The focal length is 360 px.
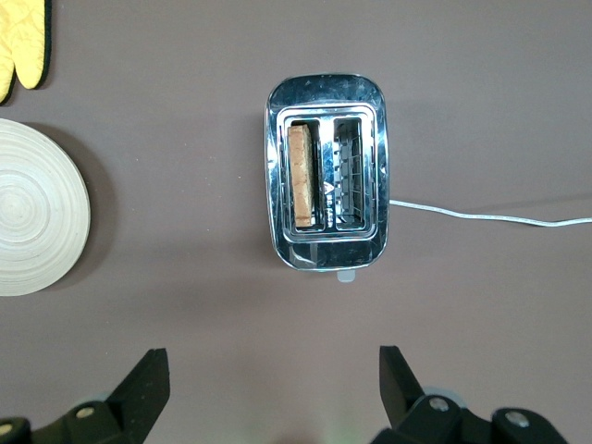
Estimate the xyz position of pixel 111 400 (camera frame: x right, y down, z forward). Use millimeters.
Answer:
(-61, 57, 115)

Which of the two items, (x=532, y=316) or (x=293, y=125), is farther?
(x=532, y=316)

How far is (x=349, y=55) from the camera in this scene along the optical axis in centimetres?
59.7

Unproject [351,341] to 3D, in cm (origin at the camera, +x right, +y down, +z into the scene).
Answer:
(9.8, 22.0, 66.5)

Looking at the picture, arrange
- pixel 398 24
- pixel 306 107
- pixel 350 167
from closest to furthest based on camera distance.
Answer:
pixel 306 107 → pixel 350 167 → pixel 398 24

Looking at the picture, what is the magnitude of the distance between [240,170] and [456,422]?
56.5 cm

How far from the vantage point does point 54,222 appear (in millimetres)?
621

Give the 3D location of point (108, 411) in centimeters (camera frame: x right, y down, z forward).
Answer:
(-5.8, 5.7, 10.8)

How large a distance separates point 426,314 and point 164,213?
51.0 centimetres

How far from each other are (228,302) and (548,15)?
733 millimetres

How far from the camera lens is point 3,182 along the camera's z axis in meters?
0.614

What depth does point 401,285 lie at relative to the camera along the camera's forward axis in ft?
2.131

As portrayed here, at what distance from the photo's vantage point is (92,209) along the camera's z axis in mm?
638

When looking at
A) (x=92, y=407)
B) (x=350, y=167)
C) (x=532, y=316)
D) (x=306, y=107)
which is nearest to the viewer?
(x=92, y=407)

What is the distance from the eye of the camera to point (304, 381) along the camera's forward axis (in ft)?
2.220

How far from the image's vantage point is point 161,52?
1.964ft

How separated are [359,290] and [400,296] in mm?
77

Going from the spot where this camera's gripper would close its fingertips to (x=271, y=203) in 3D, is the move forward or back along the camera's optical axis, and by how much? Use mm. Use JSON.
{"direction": "forward", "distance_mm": 289}

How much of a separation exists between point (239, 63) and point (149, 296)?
0.444m

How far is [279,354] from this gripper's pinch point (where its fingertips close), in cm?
54.0

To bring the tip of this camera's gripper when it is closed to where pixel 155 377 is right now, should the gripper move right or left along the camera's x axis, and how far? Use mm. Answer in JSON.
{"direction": "left", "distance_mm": 44}

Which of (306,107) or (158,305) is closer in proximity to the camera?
(306,107)

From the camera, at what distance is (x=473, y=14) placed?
0.587 metres

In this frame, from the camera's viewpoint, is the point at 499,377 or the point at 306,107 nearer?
the point at 306,107

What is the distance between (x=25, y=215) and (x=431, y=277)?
73.0 cm

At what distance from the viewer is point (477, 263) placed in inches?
25.30

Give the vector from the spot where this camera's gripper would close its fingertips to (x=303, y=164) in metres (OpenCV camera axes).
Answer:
(0.018, -0.135, 0.294)
